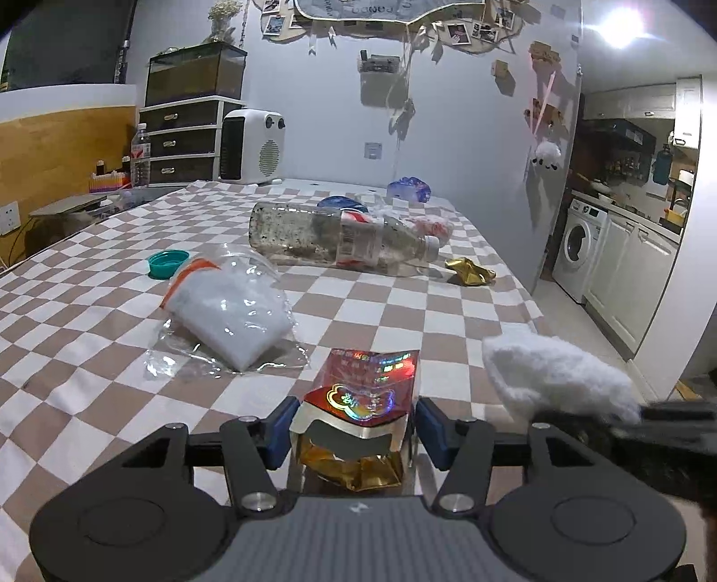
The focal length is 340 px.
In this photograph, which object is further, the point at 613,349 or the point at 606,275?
the point at 606,275

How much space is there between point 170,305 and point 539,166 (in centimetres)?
115.4

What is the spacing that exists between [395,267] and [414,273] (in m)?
0.03

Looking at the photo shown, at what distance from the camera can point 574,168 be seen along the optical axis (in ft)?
8.27

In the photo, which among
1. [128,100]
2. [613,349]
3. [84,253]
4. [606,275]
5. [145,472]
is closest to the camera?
[145,472]

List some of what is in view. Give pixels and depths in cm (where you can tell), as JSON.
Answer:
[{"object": "checkered table", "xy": [81, 287], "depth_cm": 28.4}, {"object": "plastic bag", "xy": [229, 314], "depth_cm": 22.6}, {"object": "gold wrapper", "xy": [468, 272], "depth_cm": 39.3}, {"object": "clear bottle", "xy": [341, 240]}, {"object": "teal lid", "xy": [168, 263], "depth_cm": 33.2}, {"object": "red foil box", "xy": [363, 403], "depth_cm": 13.9}]

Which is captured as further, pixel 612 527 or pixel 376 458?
pixel 376 458

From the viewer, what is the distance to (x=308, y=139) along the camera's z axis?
100.3cm

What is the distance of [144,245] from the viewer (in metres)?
0.41

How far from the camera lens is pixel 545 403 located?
0.16 metres

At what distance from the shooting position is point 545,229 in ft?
3.37

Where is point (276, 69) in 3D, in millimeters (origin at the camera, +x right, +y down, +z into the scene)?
(-282, -894, 875)

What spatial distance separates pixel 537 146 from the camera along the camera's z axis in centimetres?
87.8

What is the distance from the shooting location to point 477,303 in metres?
0.35

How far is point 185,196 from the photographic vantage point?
0.68 m

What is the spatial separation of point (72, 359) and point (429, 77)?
3.766 feet

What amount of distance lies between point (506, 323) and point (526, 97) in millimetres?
988

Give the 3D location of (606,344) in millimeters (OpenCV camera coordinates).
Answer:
(1745, 119, 1875)
